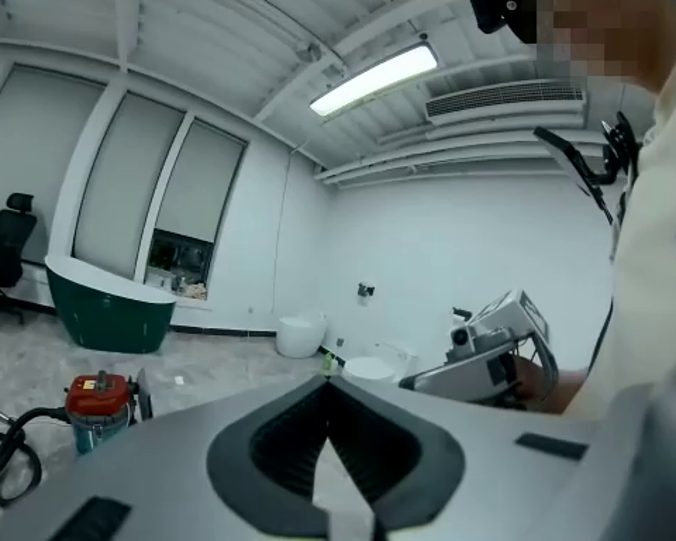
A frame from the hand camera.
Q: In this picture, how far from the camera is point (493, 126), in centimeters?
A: 137.7 centimeters
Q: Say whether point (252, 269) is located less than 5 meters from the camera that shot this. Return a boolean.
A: true
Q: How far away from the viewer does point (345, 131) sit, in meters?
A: 2.416 meters
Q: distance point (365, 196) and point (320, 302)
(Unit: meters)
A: 1.637 meters
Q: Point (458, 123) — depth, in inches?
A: 62.8 inches
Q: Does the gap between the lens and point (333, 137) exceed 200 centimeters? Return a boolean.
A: true
